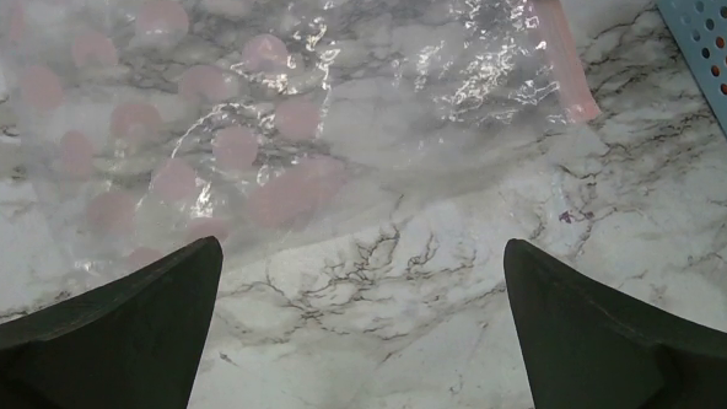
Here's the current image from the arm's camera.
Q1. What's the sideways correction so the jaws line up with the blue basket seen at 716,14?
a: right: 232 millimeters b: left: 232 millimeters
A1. a

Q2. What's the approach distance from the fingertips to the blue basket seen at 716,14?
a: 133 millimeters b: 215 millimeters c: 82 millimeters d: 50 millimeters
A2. b

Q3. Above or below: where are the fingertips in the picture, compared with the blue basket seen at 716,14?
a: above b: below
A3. b

